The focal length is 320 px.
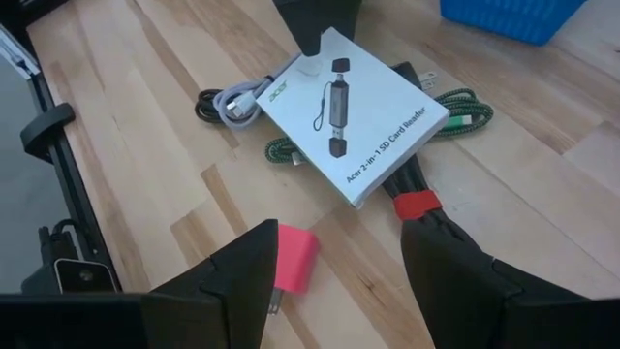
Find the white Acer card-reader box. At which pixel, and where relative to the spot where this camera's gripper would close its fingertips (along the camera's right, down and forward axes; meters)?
[354,115], offset (0.019, -0.060, 0.106)

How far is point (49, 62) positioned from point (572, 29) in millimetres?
559

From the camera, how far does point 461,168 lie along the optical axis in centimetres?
23.3

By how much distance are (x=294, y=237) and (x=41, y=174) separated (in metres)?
0.289

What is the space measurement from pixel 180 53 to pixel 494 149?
1.061 feet

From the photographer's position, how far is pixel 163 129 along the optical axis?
1.006 feet

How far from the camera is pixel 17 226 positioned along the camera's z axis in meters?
0.295

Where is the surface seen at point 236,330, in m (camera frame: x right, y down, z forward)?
(-0.016, 0.033, 0.067)

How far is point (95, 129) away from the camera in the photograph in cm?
32.6

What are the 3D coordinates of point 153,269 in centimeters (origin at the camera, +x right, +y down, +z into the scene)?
(-12.5, 7.4, 24.9)

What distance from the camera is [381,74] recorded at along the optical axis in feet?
0.717

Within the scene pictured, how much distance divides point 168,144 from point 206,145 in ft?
0.136

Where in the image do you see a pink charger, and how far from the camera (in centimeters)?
[294, 261], 19.6 centimeters

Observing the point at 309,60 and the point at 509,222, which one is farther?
the point at 309,60

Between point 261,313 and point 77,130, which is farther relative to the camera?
point 77,130

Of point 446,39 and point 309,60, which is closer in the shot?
point 309,60

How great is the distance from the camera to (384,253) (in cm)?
21.9

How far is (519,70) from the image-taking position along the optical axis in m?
0.255

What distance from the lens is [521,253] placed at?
0.202m
